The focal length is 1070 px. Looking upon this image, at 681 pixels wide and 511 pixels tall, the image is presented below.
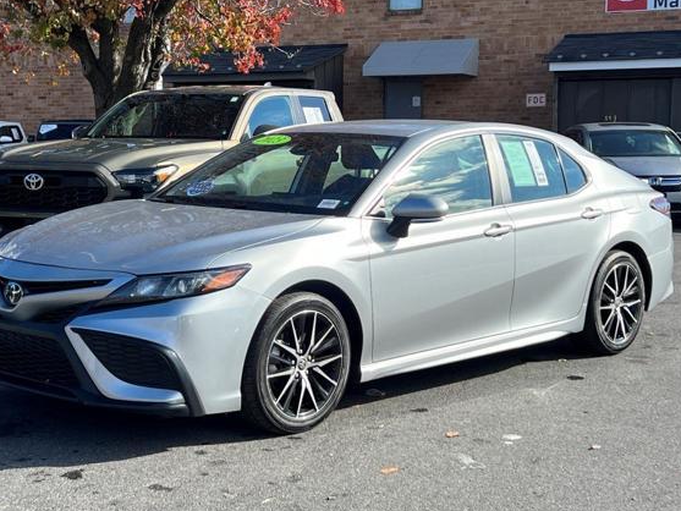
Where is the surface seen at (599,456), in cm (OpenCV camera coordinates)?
(125, 97, 518)

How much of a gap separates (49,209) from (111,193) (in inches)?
23.9

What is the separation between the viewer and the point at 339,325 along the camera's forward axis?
5424 mm

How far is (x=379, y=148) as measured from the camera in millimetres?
6110

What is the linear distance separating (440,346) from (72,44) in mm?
7290

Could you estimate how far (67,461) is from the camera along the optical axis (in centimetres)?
486

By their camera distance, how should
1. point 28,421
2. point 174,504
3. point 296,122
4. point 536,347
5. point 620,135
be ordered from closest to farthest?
point 174,504
point 28,421
point 536,347
point 296,122
point 620,135

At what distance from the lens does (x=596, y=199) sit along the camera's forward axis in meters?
7.09

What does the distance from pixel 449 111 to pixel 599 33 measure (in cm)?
369

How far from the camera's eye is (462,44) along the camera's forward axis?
23795 mm

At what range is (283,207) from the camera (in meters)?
5.83

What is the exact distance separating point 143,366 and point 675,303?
244 inches

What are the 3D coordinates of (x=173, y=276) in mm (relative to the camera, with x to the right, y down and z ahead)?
(-768, 98, 4878)

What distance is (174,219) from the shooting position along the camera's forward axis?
5.61 meters

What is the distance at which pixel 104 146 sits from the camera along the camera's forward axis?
9114 mm

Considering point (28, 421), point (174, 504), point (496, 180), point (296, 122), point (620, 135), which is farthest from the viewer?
point (620, 135)

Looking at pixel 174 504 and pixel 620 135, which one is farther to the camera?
pixel 620 135

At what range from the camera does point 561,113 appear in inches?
914

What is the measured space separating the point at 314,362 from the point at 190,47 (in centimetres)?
842

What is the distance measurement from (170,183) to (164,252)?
1.66 m

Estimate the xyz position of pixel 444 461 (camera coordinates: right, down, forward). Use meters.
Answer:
(0.49, 0.97, 5.03)

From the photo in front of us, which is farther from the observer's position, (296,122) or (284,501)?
(296,122)

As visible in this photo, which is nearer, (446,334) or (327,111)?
(446,334)
